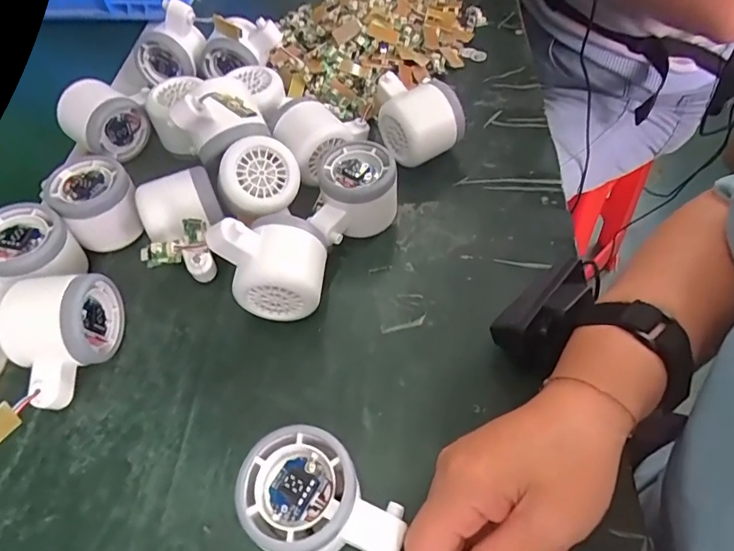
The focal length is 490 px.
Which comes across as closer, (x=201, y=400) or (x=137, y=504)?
(x=137, y=504)

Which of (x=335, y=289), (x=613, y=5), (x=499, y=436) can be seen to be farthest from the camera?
(x=613, y=5)

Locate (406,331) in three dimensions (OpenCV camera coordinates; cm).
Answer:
(2.8, 3.9, 34.3)

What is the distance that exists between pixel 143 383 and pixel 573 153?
613 millimetres

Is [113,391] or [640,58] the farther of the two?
[640,58]

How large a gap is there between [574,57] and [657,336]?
1.881ft

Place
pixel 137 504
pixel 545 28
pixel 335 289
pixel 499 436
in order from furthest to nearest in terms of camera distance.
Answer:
pixel 545 28 → pixel 335 289 → pixel 137 504 → pixel 499 436

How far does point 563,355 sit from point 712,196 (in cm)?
14.9

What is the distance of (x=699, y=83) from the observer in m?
0.68

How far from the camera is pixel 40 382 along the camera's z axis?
0.991ft

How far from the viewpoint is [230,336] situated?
0.35 metres

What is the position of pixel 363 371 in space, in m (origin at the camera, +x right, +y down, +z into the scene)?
(-0.003, 0.064, 0.329)

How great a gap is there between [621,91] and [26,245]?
2.418 ft

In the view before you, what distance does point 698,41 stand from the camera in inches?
25.32

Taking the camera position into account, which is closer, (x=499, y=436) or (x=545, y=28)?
(x=499, y=436)

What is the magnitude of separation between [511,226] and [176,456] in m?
0.29

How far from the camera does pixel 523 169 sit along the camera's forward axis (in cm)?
41.9

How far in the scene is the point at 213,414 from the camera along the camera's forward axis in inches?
12.41

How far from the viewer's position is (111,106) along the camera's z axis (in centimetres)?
42.2

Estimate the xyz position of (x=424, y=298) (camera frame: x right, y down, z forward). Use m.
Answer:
(0.042, 0.017, 0.356)

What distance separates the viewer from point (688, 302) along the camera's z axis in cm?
28.1

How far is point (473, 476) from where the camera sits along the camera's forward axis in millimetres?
222

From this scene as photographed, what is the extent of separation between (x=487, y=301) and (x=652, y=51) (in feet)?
1.79
